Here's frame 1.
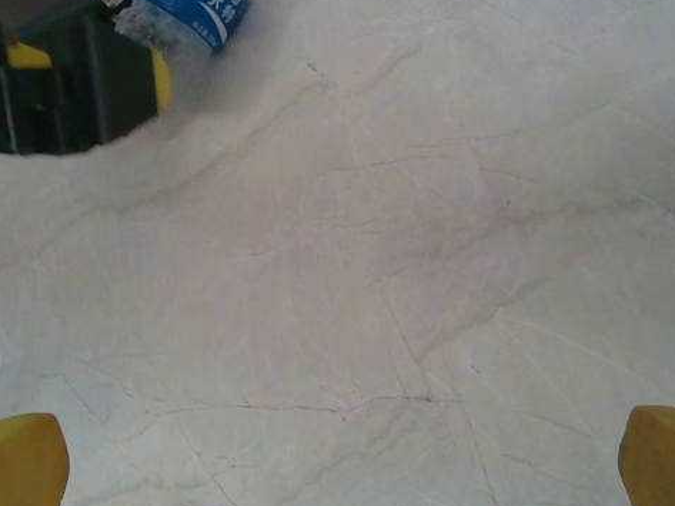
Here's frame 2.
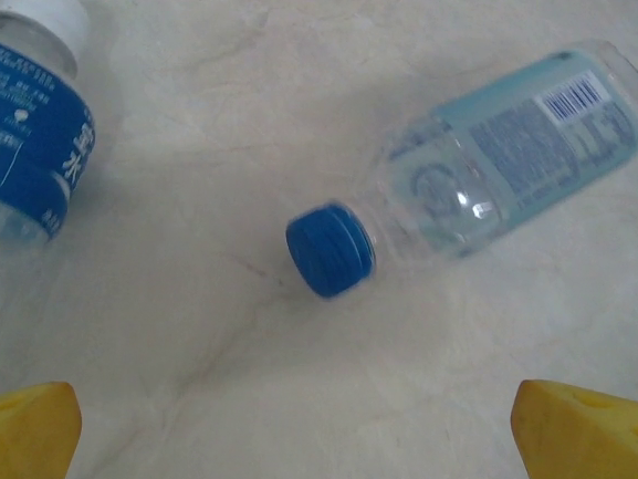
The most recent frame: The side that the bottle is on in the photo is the right.
